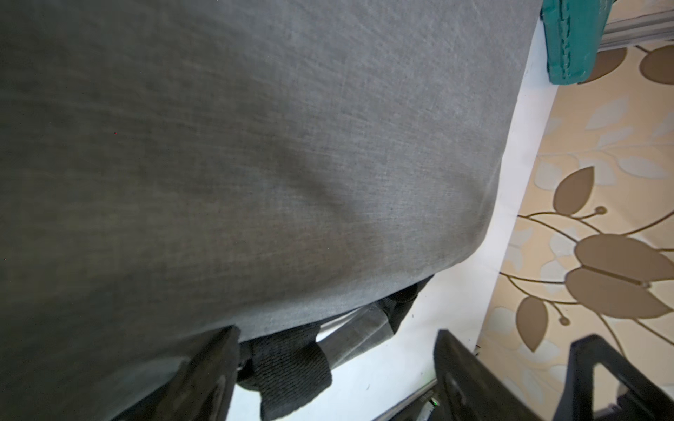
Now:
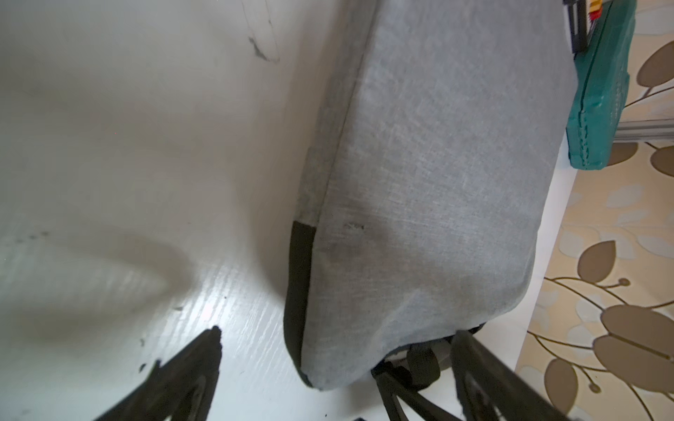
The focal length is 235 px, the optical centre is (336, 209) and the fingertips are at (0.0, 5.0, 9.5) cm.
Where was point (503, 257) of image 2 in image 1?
[438, 192]
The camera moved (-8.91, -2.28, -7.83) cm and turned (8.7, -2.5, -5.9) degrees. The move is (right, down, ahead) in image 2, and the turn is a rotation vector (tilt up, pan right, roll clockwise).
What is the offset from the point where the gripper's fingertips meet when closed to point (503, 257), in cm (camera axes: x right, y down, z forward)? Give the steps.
In image 1: (438, 192)
Lens distortion: small
With the camera's turn undone = (438, 192) rotated by (-8.7, 2.5, 5.9) degrees = (450, 239)
Disparity in x = 450 − 503 = -53 px
Pixels from centre = 450 − 336 = 114 px
Depth = (focal length × move right − pixels from centre × move ahead) / disparity = (235 × (-8.91) − 114 × (-7.83)) / (-53) = (-2093.85 − (-892.62)) / (-53) = -1201.23 / (-53) = 22.7 cm
Right of the camera ≈ 16.2 cm
Down from the camera ≈ 4.3 cm
From the fingertips = (right, down, depth) − fingertips = (16.2, 4.3, 22.7) − (0.0, 5.0, 9.5) = (16.2, -0.7, 13.2) cm
Between the fingers? no
